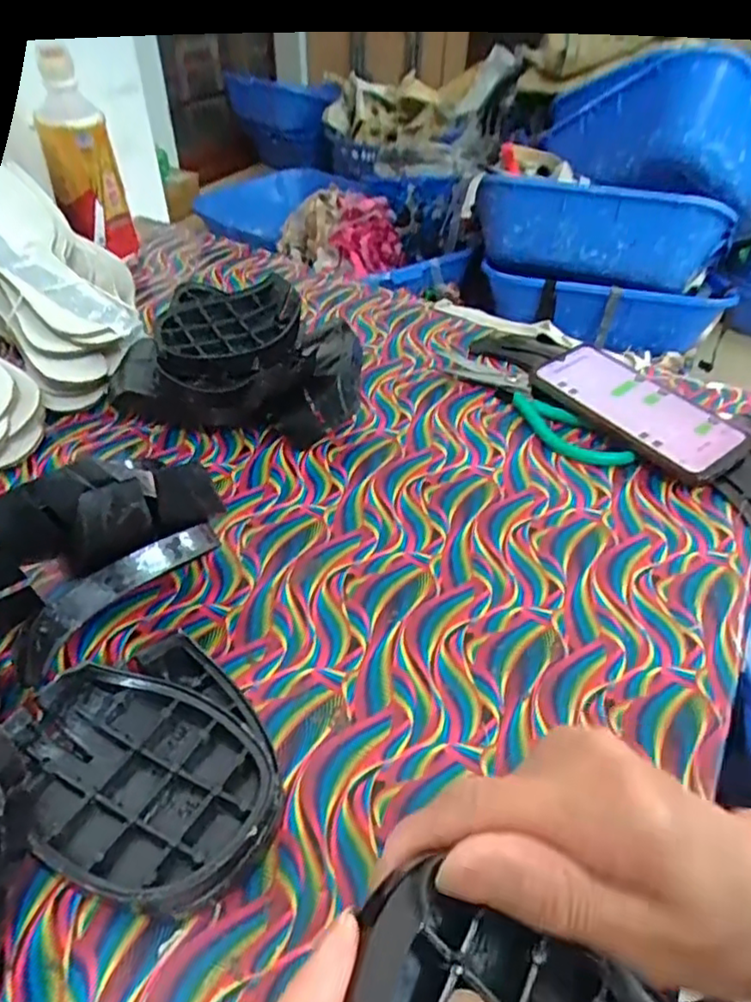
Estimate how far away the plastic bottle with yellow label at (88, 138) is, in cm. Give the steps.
Endpoints: (56, 40), (115, 255)
True size ≈ 22.6 cm
Size in pixels = √((115 − 56)² + (255 − 40)²) = 223 px
Focal length ≈ 640 px
Depth = focal length × true size ÷ size in pixels = 640 × 22.6 ÷ 223 = 64.9 cm
